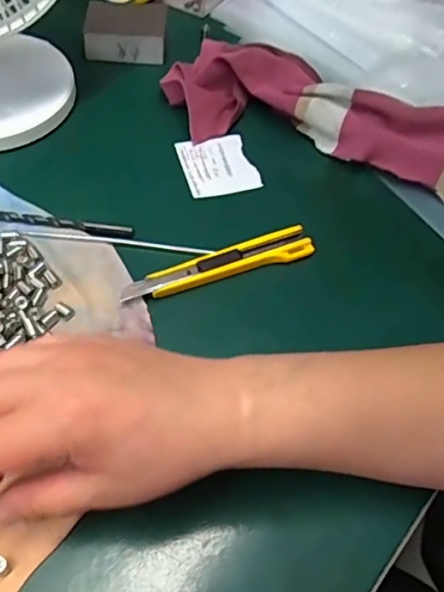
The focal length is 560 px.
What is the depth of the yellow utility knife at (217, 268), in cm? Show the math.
Edges: (120, 295), (311, 238)
Real span across the view ≈ 12.9 cm
Span in pixels = √((311 − 120)² + (295 − 238)²) = 199 px
Depth = focal length × real span ÷ span in pixels = 560 × 12.9 ÷ 199 = 36.3 cm
